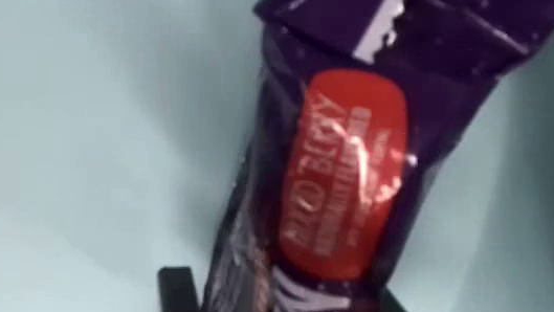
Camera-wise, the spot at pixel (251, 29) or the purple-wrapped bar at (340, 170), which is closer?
Pretty sure it's the purple-wrapped bar at (340, 170).

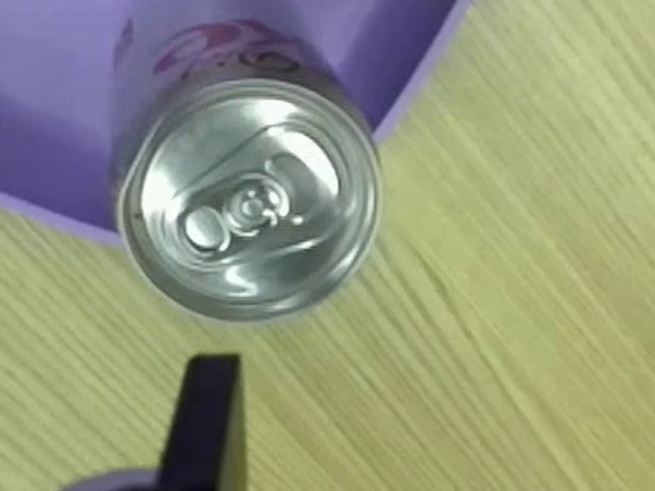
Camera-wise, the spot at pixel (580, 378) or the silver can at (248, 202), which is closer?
Pretty sure it's the silver can at (248, 202).

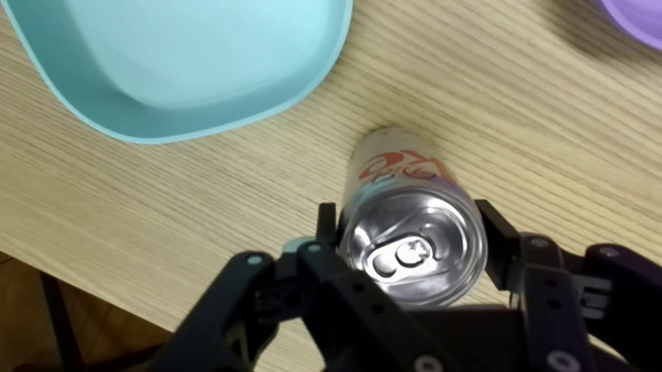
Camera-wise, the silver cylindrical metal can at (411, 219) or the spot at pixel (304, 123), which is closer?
Pretty sure it's the silver cylindrical metal can at (411, 219).

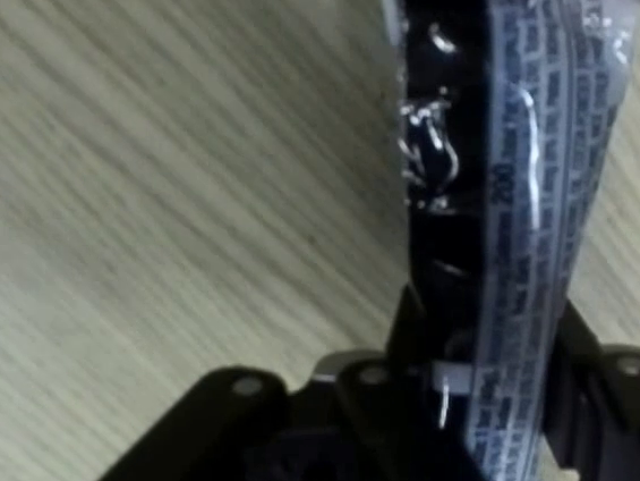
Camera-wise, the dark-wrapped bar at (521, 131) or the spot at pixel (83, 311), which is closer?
Pretty sure it's the dark-wrapped bar at (521, 131).

